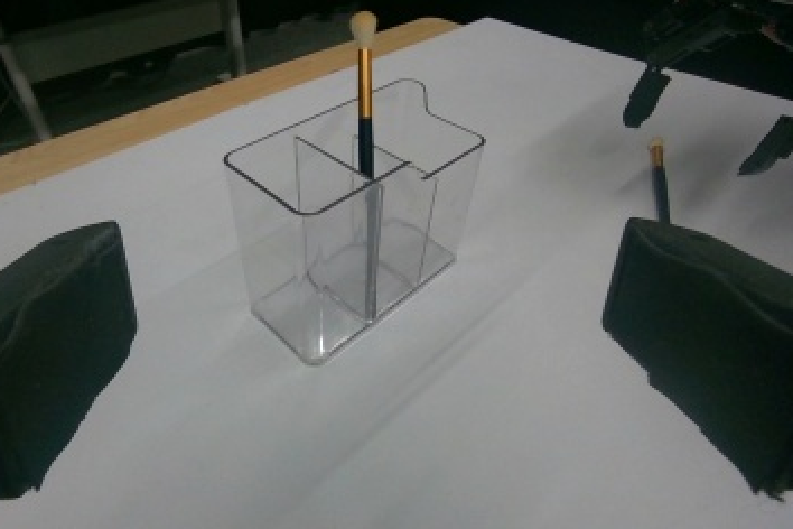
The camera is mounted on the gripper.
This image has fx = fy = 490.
the holder seen at (350,236)_width (centimeters): 13.4
